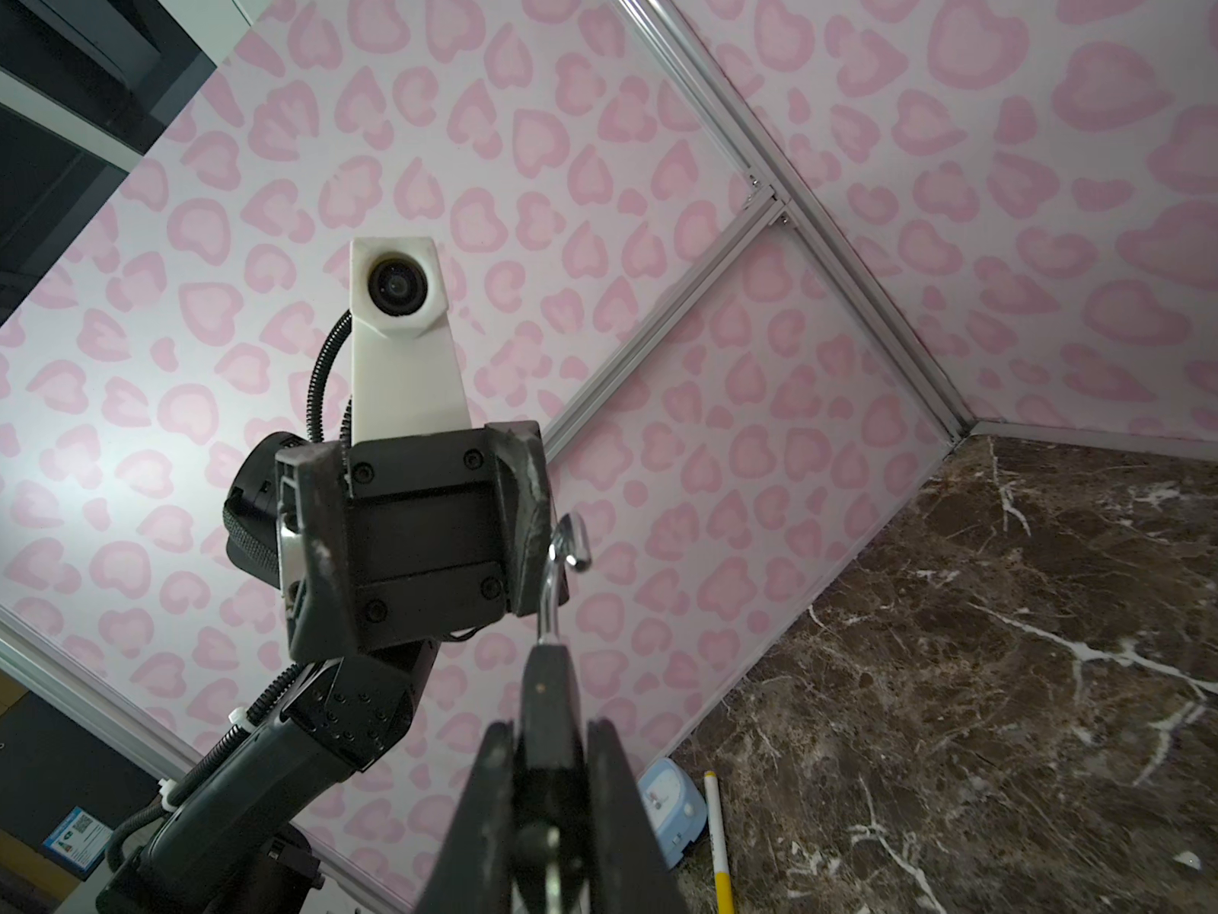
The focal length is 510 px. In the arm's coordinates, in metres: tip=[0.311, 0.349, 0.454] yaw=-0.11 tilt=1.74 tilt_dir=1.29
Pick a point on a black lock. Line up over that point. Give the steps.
Black lock: at (550, 695)
Where the gripper would land: below the image
Error right in the image ≈ 0.010 m
Error up in the image ≈ -0.002 m
Image right, in the arm's axes = (cos(yaw), sin(yaw)) = (cos(-0.11), sin(-0.11)) = (0.994, -0.110)
Image up, in the arm's axes = (-sin(yaw), cos(yaw)) = (0.110, 0.994)
Move = error right × image right + error up × image up = 0.010 × (0.994, -0.110) + (-0.002) × (0.110, 0.994) = (0.010, -0.003) m
Goal = tip + move = (0.311, 0.349) + (0.010, -0.003) = (0.321, 0.346) m
Distance to move = √(0.010² + (-0.003)²) = 0.010 m
Lined up to begin with (within 0.02 m)? 0.010 < 0.02, so yes
